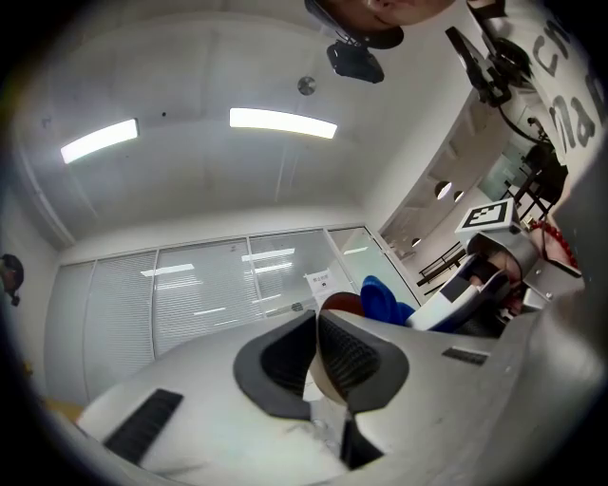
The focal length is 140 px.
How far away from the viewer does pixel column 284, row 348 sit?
around 72 mm
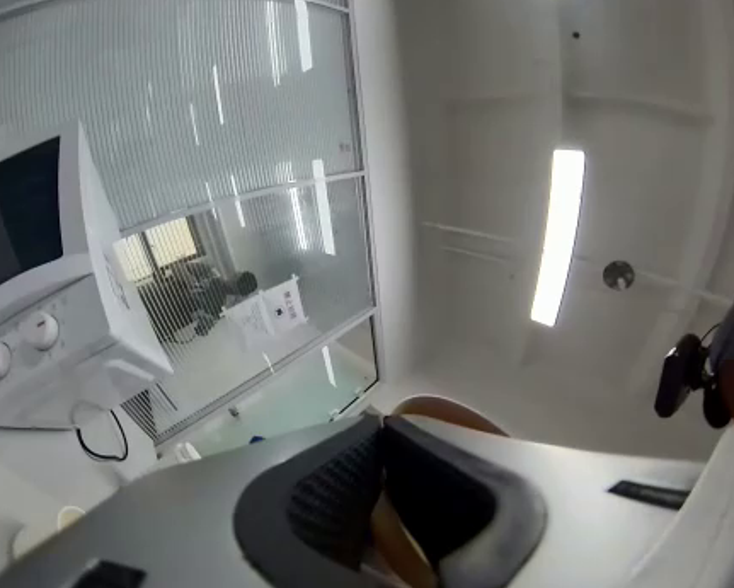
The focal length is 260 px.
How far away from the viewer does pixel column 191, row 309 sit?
around 1117 mm
